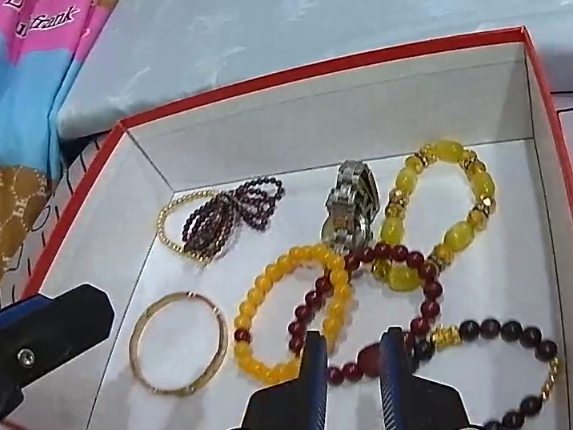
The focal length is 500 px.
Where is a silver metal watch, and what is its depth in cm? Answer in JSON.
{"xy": [353, 200], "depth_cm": 21.6}
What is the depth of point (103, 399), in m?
0.22
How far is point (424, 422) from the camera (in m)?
0.09
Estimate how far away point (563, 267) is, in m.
0.17
